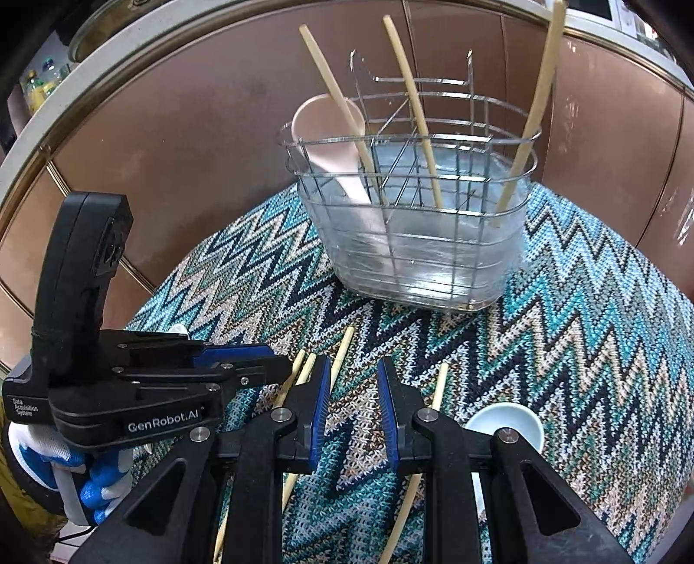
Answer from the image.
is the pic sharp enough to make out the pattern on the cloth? Yes, it's fairly sharp and evenly lit, so the zigzag pattern is clear.
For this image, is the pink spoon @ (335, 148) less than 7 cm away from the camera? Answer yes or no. No
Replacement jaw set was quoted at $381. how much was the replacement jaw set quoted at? The replacement jaw set was quoted at $381.
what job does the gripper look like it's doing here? sorting utensils into a holder
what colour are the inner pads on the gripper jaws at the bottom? blue
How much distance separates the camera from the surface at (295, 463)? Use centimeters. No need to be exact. Roughly 6 cm from the viewpoint.
